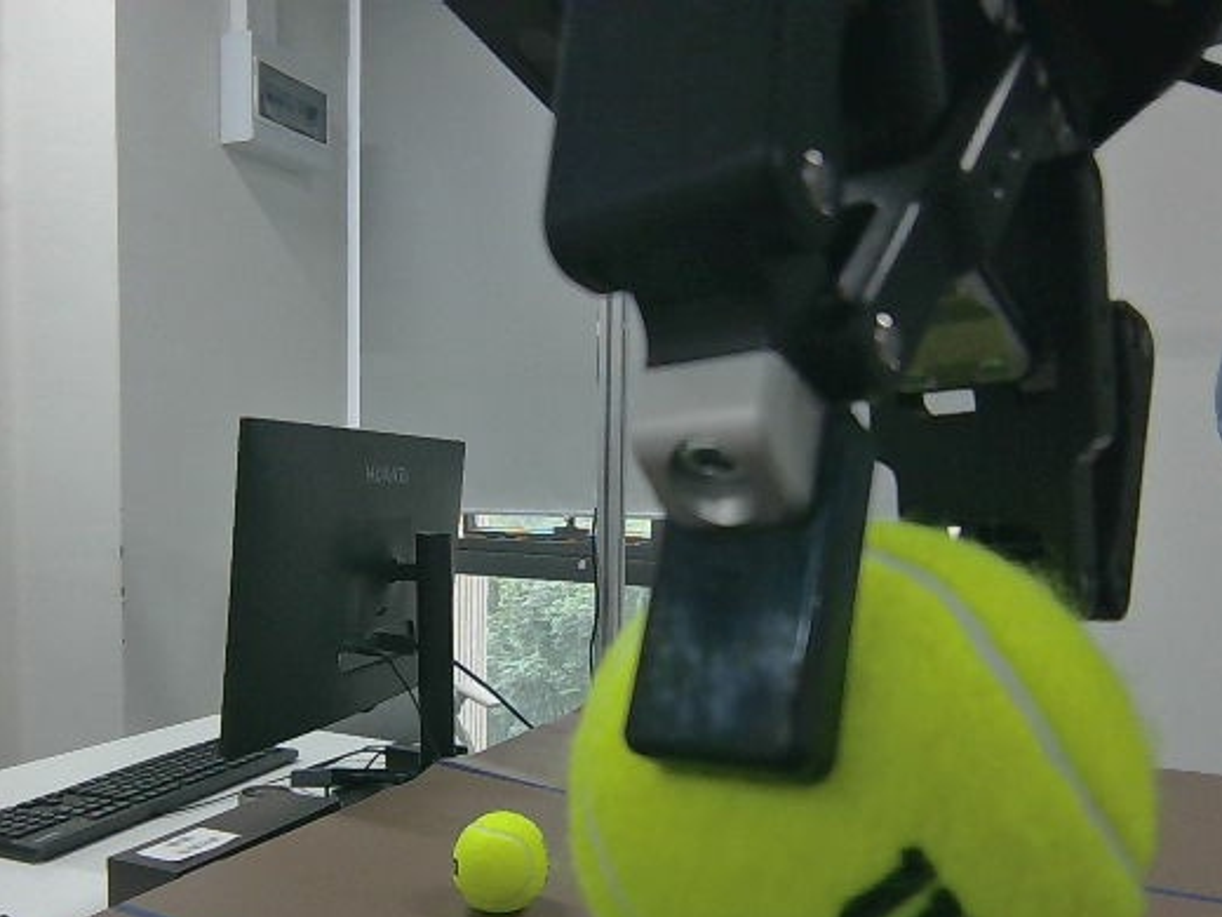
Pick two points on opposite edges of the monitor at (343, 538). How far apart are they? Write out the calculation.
Actual span ~ 30.8 cm
Opposite edges: (337, 720), (348, 428)
Span in pixels = sqrt((348 - 337)**2 + (720 - 428)**2) = 292 px
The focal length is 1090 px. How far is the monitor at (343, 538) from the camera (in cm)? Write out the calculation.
Distance = focal length * actual span / span in pixels = 1090 * 30.8 / 292 = 115.0 cm
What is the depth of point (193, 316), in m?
2.355
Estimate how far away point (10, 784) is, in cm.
134.6
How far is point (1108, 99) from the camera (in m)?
0.181
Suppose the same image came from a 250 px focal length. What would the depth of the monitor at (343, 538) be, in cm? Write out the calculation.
Distance = focal length * actual span / span in pixels = 250 * 30.8 / 292 = 26.4 cm
